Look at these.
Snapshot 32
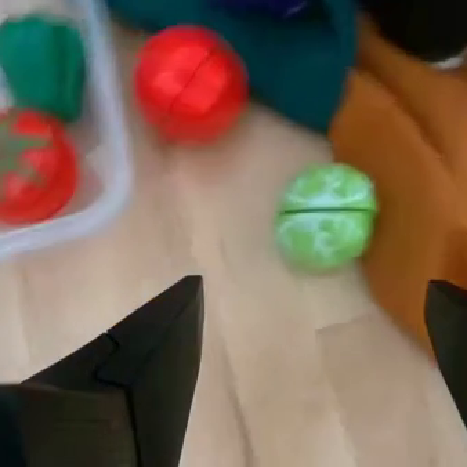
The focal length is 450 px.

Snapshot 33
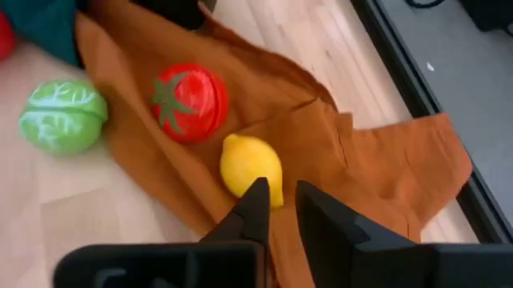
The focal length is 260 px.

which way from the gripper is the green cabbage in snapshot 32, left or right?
Right
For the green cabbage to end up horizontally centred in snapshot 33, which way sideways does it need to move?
Right
